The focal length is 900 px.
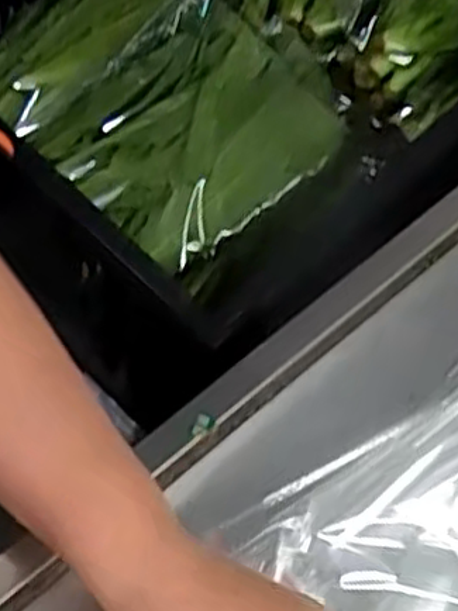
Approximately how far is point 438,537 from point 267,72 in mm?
375

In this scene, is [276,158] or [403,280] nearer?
[403,280]

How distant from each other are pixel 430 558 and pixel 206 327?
177mm

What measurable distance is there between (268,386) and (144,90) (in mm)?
272

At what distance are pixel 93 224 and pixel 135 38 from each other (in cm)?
20.3

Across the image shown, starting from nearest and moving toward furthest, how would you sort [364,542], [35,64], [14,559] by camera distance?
[364,542] < [14,559] < [35,64]

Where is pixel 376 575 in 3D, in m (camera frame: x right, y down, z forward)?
(0.074, 0.136, 0.452)

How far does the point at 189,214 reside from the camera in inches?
26.18

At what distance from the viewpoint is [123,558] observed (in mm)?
325

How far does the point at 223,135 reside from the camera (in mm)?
673

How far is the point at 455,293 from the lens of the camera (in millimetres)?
574

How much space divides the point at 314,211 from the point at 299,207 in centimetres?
1.3

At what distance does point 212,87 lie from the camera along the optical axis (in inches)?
26.57

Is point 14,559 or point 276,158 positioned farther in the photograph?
point 276,158

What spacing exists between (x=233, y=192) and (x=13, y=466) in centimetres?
36.6

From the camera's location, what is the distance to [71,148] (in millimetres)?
676

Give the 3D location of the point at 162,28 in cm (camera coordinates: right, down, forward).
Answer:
(-5.3, -21.6, 71.4)

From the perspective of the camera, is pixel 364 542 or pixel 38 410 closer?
pixel 38 410

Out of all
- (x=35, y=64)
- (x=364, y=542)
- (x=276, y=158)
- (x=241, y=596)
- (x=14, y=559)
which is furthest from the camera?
(x=35, y=64)

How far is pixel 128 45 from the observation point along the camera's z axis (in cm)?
69.0

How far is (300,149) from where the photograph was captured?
67.4 centimetres

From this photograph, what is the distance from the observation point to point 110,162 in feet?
2.184

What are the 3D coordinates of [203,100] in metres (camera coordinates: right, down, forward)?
(-0.020, -0.151, 0.676)
